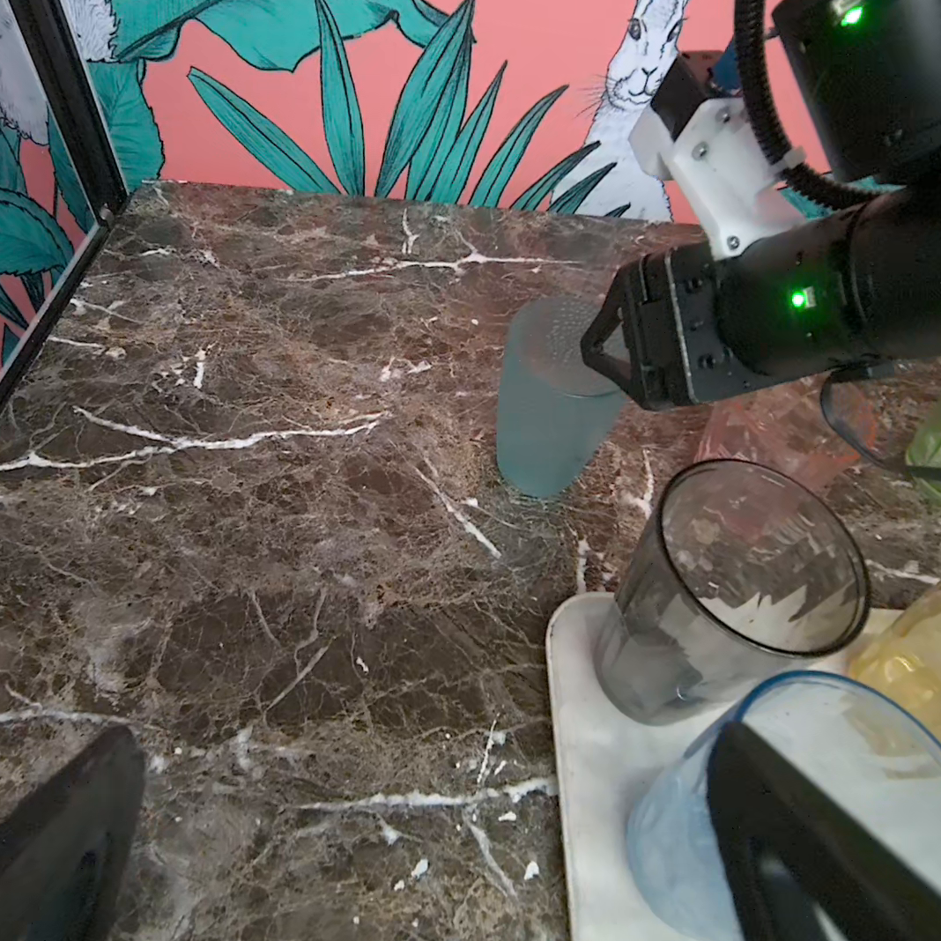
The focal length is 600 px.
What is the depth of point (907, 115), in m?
0.165
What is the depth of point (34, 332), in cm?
55.4
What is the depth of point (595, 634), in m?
0.357
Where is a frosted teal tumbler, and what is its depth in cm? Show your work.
Location: (556, 410)
Endpoints: (500, 390), (622, 406)
Apparent size = √((622 − 500)² + (406 − 390)²) = 123 px
Real size ≈ 7.1 cm
Depth = focal length × real size / apparent size = 600 × 7.1 / 123 = 34.6 cm
